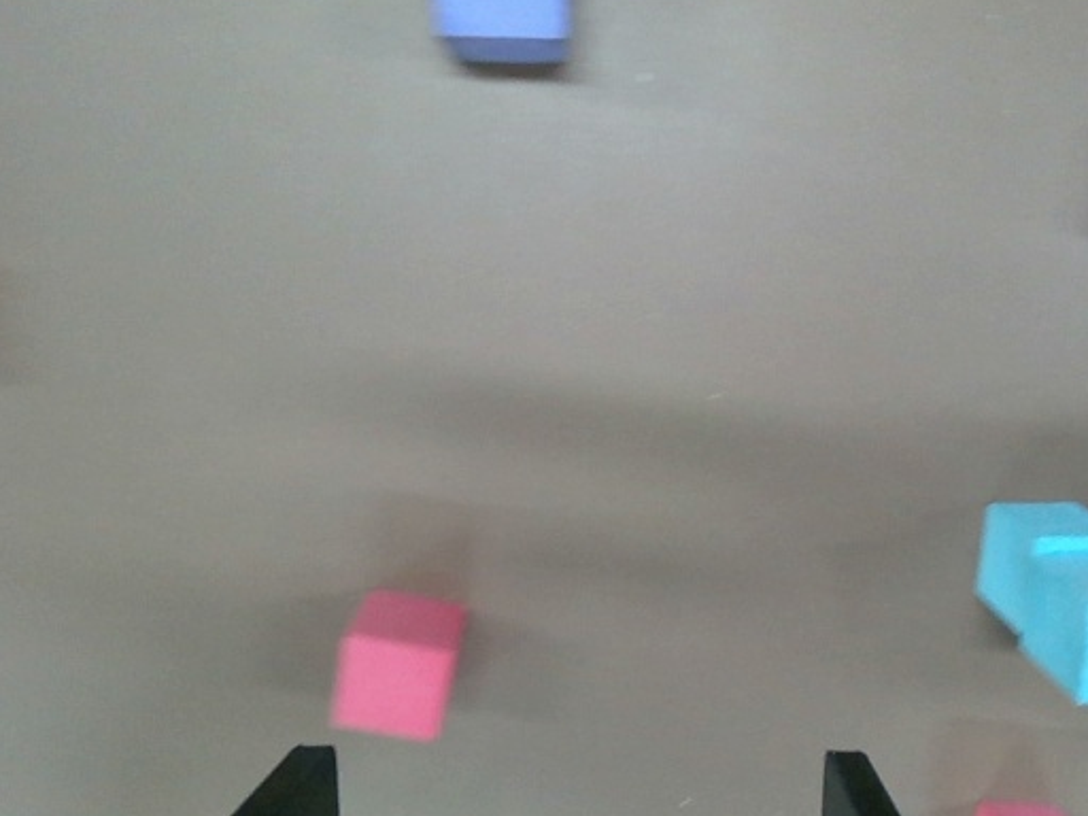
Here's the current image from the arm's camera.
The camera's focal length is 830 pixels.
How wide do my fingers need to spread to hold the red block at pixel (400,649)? 6.5 cm.
